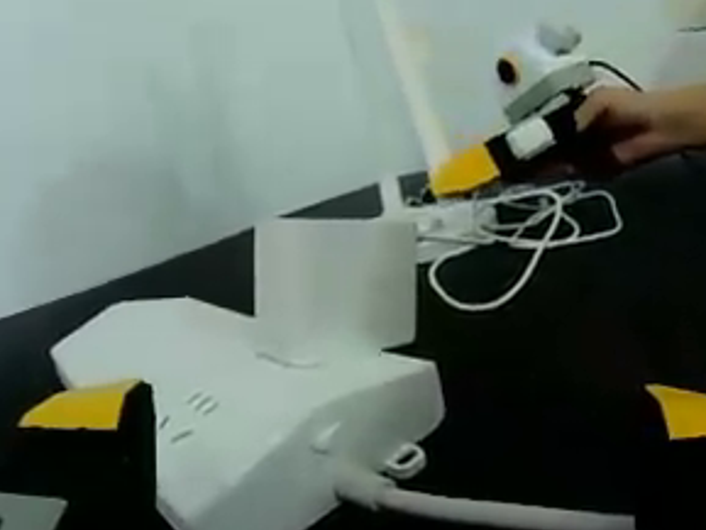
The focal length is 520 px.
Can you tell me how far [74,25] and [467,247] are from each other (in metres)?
0.512

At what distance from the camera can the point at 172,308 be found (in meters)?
0.290

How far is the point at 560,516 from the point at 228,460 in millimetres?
89

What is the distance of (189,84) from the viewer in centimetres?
62.5

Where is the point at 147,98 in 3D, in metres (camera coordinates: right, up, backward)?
(-0.261, 0.196, -0.587)

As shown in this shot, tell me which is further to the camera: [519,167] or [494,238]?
[494,238]

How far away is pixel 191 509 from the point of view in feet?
0.407

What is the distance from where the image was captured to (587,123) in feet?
1.188

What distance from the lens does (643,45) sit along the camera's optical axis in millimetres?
562

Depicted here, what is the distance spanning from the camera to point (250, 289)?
426 mm

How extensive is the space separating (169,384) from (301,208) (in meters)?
0.593

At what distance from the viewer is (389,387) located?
168 millimetres

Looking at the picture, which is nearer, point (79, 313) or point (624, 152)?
point (624, 152)

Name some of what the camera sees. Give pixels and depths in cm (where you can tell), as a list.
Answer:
- white power strip [252, 435]: 14.6 cm
- white cube plug [331, 279]: 18.2 cm
- loose white lamp cable [528, 238]

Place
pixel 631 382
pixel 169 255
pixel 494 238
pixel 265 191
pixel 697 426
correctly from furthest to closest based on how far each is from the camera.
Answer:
pixel 265 191 → pixel 169 255 → pixel 494 238 → pixel 631 382 → pixel 697 426

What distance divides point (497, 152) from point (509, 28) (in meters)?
0.456

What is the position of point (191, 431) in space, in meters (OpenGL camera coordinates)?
(-0.052, -0.056, -0.157)

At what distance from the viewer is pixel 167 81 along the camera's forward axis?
603mm
